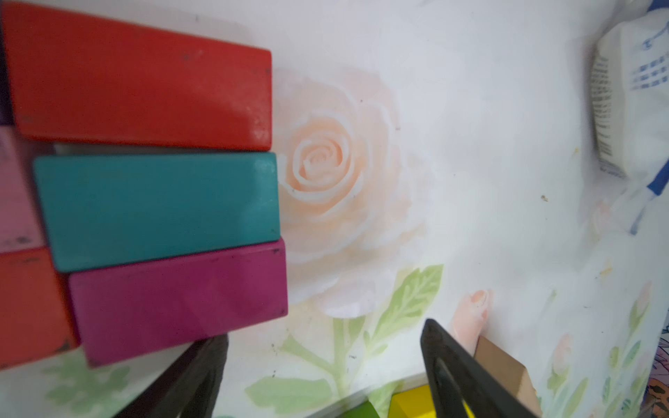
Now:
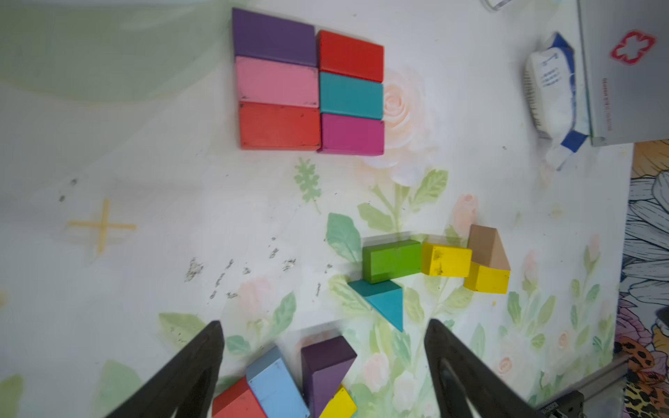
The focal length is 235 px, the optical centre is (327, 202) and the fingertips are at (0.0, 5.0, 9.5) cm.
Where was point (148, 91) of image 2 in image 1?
out of view
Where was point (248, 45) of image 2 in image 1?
out of view
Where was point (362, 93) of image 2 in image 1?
[207, 187]
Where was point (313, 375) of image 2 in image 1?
out of view
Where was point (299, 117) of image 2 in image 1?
out of view
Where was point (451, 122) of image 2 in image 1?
[452, 176]
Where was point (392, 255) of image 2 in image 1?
out of view
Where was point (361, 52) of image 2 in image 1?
[193, 72]
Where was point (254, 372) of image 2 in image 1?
out of view
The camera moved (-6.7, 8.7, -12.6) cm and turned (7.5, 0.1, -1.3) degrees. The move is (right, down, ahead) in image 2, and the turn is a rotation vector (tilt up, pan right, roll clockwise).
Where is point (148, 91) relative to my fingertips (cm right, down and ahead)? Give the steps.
Same point in image 1: out of view, so can't triangulate
Depth by eye ≈ 15.5 cm
Right of the camera ≈ -11.8 cm
Down from the camera ≈ -6.8 cm
From the fingertips = (right, down, depth) − fingertips = (-11.8, -6.8, 15.5) − (0.0, 5.0, 9.5) = (-11.8, -11.8, 6.0) cm
Between the fingers? no
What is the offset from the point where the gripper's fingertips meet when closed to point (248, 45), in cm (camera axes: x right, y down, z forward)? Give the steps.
Same point in image 1: out of view, so can't triangulate
Depth by eye ≈ 16.5 cm
Right of the camera ≈ -5.5 cm
Down from the camera ≈ -10.3 cm
From the fingertips = (right, down, depth) − fingertips = (-5.5, -10.3, 16.5) − (0.0, 5.0, 9.5) = (-5.5, -15.3, 7.0) cm
Between the fingers? no
